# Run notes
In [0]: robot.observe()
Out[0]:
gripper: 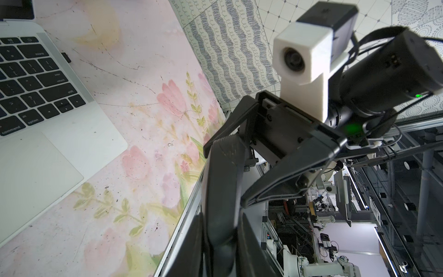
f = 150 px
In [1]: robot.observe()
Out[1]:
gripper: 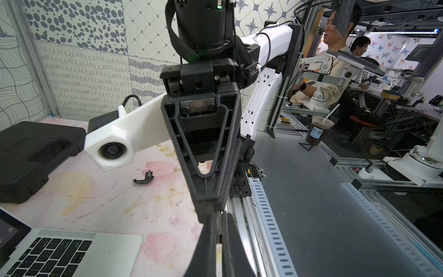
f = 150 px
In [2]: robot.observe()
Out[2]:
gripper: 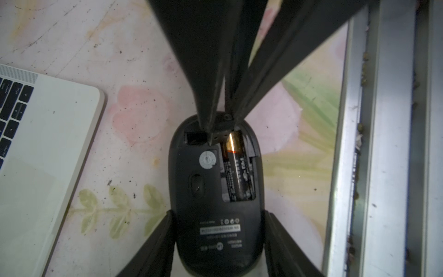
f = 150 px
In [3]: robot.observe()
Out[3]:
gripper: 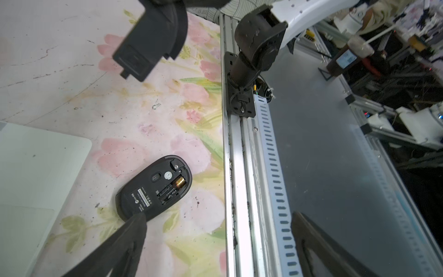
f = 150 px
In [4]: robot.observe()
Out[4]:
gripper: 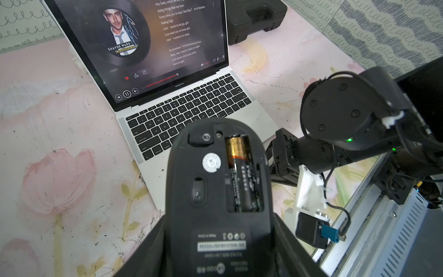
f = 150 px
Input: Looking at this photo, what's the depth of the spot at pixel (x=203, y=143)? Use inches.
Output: About 3.5 inches.
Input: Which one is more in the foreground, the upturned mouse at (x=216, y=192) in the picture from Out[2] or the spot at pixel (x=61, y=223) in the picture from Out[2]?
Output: Looks like the upturned mouse at (x=216, y=192) in the picture from Out[2].
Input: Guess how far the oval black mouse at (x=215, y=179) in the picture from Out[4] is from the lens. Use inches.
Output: The depth is 3.2 inches.
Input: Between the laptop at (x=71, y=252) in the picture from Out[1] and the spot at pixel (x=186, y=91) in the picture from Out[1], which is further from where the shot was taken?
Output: The laptop at (x=71, y=252) in the picture from Out[1], it's more distant.
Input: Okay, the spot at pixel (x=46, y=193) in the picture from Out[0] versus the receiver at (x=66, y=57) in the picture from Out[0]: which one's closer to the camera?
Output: The spot at pixel (x=46, y=193) in the picture from Out[0] is closest.
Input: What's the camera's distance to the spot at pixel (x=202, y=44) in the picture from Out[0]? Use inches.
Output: Depth: 26.3 inches.
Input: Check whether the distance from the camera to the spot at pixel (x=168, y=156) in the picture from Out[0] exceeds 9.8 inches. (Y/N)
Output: Y
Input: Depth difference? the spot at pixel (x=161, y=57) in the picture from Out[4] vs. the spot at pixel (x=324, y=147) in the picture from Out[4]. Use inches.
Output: Estimated 4.6 inches.
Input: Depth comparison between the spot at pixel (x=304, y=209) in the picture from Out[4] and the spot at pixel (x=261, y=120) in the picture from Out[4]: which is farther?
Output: My answer is the spot at pixel (x=261, y=120) in the picture from Out[4].
